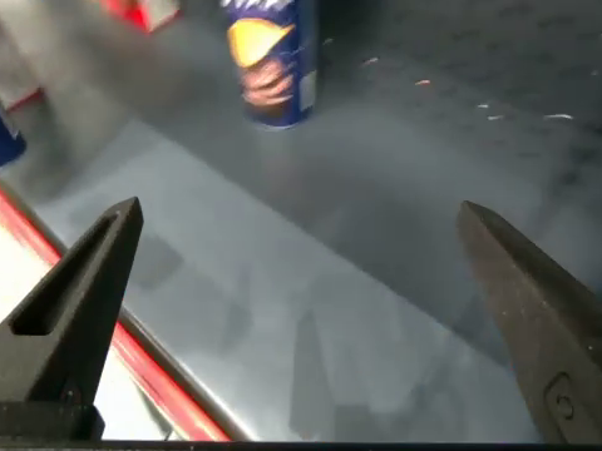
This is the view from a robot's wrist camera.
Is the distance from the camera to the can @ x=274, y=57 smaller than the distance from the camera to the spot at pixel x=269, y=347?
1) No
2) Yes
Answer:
1
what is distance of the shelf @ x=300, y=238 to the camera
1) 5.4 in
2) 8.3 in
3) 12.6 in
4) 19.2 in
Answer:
3
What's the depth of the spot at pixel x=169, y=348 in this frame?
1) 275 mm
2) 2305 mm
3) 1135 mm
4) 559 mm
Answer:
1
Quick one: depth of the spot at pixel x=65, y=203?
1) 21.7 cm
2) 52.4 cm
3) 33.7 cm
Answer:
3
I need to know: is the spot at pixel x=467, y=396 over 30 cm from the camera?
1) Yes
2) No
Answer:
2
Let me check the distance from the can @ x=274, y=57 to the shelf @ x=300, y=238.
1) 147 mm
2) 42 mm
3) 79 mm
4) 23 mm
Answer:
1
